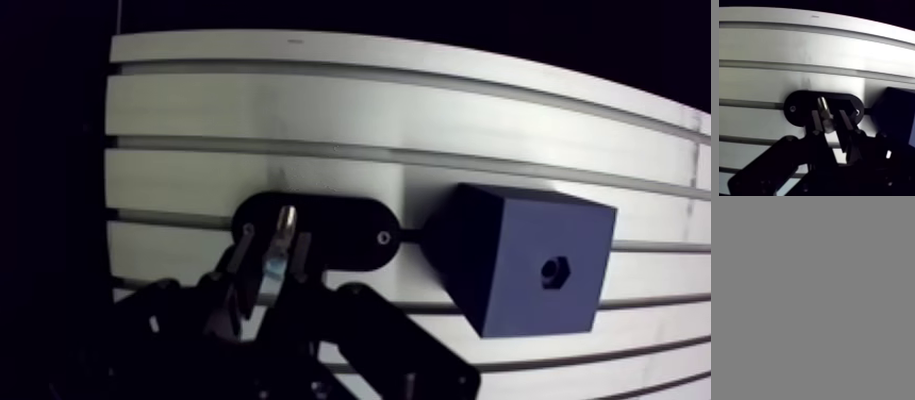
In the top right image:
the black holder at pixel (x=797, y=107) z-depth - 24.0 centimetres
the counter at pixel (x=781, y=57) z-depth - 23.8 centimetres
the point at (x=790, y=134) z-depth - 25.6 centimetres
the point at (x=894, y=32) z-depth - 25.8 centimetres
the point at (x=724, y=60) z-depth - 23.2 centimetres
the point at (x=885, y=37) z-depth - 25.8 centimetres
